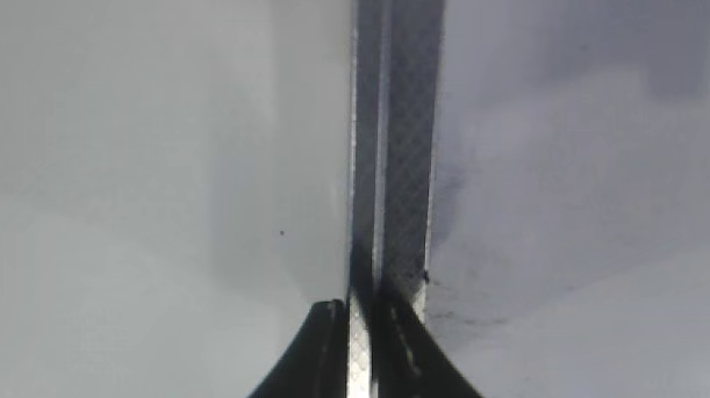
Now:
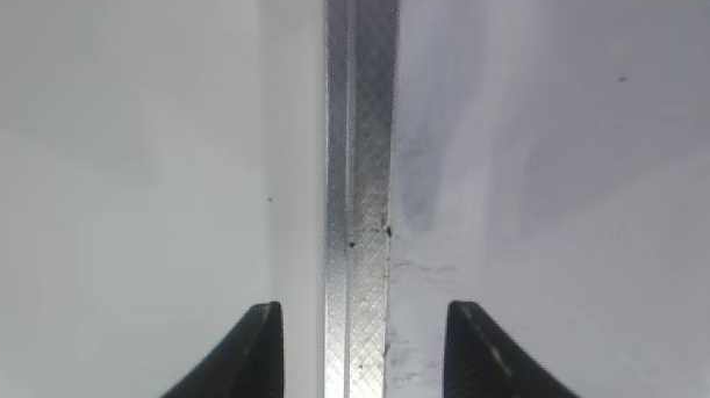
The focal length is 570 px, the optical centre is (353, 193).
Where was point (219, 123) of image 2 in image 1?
[222, 148]
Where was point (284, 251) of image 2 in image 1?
[299, 298]
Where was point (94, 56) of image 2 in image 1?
[71, 67]
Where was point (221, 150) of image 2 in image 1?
[225, 180]
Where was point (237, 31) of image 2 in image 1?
[244, 38]
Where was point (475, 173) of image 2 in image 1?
[533, 208]
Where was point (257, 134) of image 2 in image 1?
[268, 160]
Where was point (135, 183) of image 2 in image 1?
[122, 219]
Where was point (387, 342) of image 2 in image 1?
out of view
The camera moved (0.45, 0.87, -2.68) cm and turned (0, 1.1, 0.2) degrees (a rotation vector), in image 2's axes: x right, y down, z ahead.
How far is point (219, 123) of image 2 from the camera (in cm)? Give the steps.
Same point in image 1: (222, 148)
Lens distortion: small
With the camera's turn undone = (222, 148) rotated by (0, -1.1, -0.2) degrees = (210, 148)
Disparity in y = 148 − 123 = 25 px
Pixels from centre = 148 − 193 = -45 px
Depth = (focal length × move down − pixels from centre × move ahead) / disparity = (570 × 0.87 − (-45) × (-2.68)) / 25 = (495.9 − 120.6) / 25 = 375.3 / 25 = 15.0 cm
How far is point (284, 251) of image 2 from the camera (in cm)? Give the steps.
Same point in image 1: (299, 298)
Lens distortion: small
With the camera's turn undone = (299, 298) rotated by (0, -1.1, -0.2) degrees = (288, 298)
Disparity in y = 298 − 251 = 47 px
Pixels from centre = 298 − 193 = 105 px
Depth = (focal length × move down − pixels from centre × move ahead) / disparity = (570 × 0.87 − 105 × (-2.68)) / 47 = (495.9 − (-281.4)) / 47 = 777.3 / 47 = 16.5 cm
